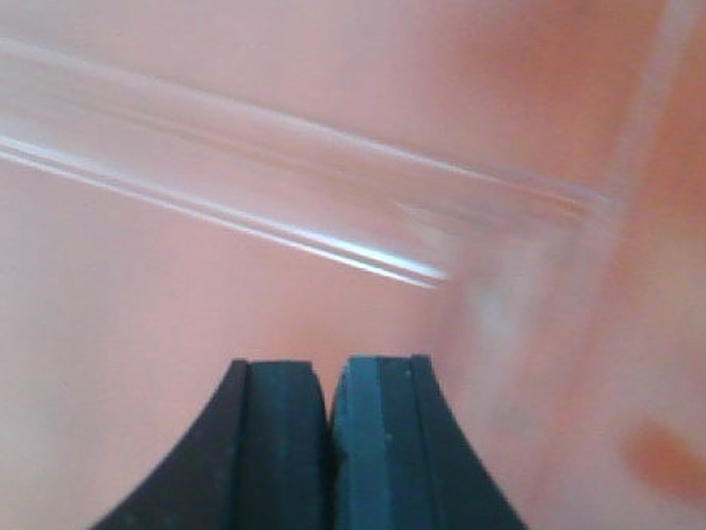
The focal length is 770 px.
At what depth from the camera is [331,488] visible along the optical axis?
0.282 feet

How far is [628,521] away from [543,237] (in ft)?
0.250

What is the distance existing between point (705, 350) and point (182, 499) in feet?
0.424

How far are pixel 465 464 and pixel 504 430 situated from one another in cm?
10.7

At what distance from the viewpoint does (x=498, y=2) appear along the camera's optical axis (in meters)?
0.145

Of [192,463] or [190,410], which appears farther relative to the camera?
[190,410]

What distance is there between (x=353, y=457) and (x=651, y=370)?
10.9 centimetres

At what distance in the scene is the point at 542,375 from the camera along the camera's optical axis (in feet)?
0.604

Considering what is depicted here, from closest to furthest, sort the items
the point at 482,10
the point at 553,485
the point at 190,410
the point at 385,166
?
1. the point at 482,10
2. the point at 385,166
3. the point at 553,485
4. the point at 190,410

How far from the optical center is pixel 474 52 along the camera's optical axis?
150mm

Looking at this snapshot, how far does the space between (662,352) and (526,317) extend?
1.14 inches

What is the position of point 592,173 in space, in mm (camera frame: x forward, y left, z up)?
(157, -48, 18)

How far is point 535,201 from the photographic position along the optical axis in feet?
0.536

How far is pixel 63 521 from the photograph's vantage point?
26.7cm

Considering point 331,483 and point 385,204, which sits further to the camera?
point 385,204

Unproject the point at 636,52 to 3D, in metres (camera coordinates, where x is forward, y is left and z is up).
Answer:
(0.145, -0.053, 0.040)

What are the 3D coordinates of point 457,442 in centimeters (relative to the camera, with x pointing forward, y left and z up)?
(9.3, -1.2, -2.1)

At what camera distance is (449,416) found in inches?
3.83

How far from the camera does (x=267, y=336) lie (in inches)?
7.96

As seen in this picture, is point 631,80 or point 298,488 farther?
point 631,80

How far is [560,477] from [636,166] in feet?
0.261

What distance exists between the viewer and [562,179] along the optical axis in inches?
6.28

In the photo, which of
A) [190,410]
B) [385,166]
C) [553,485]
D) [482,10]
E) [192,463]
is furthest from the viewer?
[190,410]
